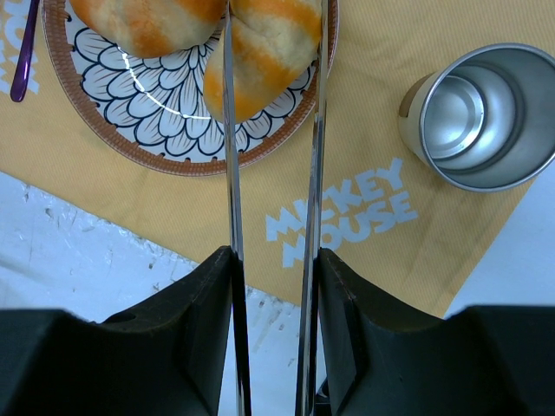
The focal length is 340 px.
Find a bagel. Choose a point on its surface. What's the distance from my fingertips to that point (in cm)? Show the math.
Where the fingertips would meet: at (274, 254), depth ~ 14.9 cm
Bagel: at (143, 22), depth ~ 21.4 cm
Forward = object depth - fingertip depth = 21.4 - 14.9 = 6.5 cm
Right of the fingertips ~ -8.3 cm
Down from the fingertips ~ -13.8 cm
Distance = sqrt(forward**2 + right**2 + down**2) = sqrt(6.5**2 + (-8.3)**2 + (-13.8)**2) = 17.4 cm
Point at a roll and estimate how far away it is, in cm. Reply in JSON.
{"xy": [264, 53], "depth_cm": 18.1}
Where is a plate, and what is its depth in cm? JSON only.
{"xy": [156, 104], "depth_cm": 27.0}
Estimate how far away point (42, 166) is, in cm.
30.5
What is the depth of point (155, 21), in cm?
21.4
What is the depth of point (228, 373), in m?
0.342
